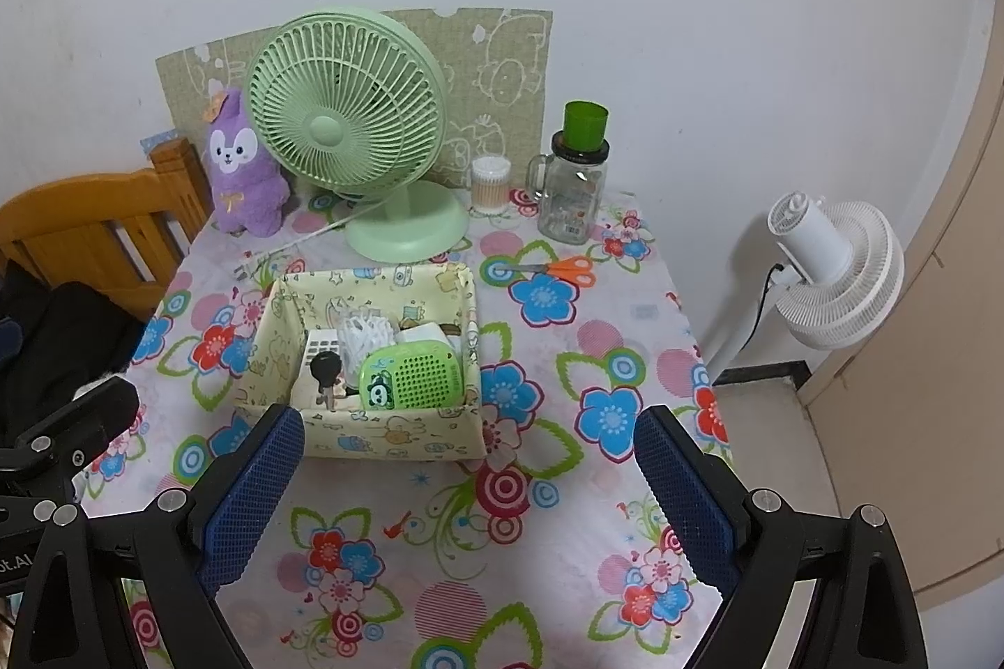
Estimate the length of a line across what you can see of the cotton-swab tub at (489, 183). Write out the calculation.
True span ~ 8.5 cm
Edge pixels: (491, 155), (491, 213)
Span in the image = 213 - 155 = 58 px
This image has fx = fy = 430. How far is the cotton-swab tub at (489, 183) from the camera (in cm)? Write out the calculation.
Depth = focal length * true span / span in the image = 430 * 8.5 / 58 = 63.0 cm
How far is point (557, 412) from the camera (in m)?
0.404
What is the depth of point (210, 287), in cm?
52.8
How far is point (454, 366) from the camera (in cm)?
37.9
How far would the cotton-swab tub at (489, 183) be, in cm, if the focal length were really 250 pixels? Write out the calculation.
Depth = focal length * true span / span in the image = 250 * 8.5 / 58 = 36.6 cm
